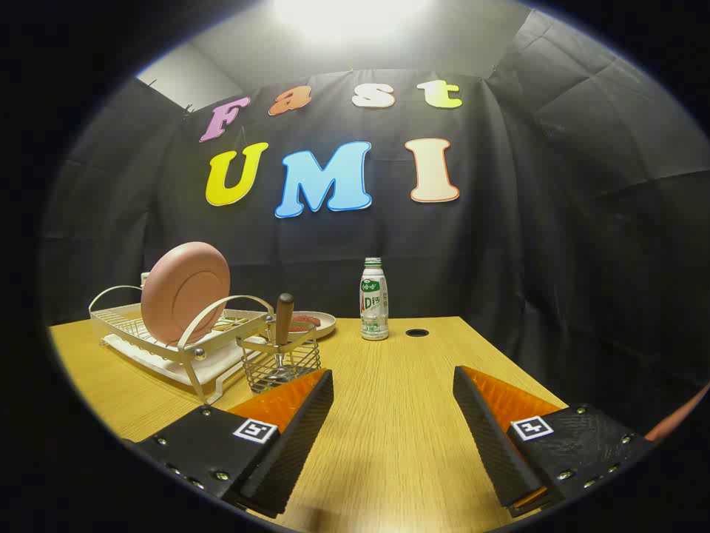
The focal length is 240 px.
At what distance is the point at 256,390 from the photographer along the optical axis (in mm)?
263

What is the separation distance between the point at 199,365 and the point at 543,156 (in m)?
1.011

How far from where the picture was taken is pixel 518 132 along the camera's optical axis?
1.939 feet

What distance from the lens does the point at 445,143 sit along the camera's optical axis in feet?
2.377

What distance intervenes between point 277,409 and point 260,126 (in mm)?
1183

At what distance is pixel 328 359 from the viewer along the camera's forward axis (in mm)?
394

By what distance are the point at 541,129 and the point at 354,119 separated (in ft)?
2.247

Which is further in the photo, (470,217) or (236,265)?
(236,265)

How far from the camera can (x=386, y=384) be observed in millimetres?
287

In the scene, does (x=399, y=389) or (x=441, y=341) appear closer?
(x=399, y=389)

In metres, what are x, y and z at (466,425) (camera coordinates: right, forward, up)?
(0.102, 0.171, -0.182)

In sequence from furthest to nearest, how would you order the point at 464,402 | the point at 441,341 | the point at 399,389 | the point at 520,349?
the point at 520,349
the point at 441,341
the point at 399,389
the point at 464,402

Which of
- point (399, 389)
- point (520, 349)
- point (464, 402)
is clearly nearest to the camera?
point (464, 402)

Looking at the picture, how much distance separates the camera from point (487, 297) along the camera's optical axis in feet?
2.256

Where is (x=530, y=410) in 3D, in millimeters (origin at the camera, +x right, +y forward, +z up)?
(74, 67, -74)

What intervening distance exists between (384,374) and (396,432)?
0.476 feet

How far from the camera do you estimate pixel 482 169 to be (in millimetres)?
697

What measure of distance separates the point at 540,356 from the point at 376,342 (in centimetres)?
52.8

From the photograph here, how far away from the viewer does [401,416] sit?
0.206 m

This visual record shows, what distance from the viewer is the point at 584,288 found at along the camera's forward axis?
1.280ft

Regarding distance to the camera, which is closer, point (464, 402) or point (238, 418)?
point (238, 418)

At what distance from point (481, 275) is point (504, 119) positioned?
0.747 meters

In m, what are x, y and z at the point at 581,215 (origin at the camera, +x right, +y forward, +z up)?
(0.553, 0.393, 0.159)
